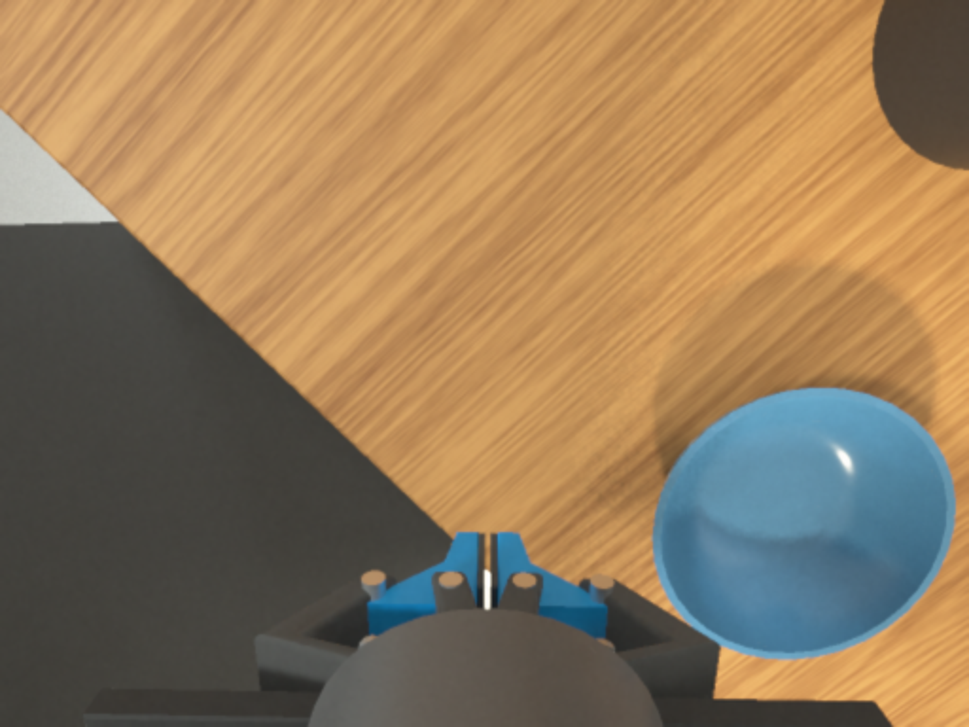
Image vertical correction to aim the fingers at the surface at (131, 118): Up.
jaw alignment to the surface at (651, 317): 6.1 cm right and 3.8 cm up.
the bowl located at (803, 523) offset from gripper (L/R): 12.6 cm right.
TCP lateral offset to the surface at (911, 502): 15.5 cm right.
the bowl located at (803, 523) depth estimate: 24.6 cm.
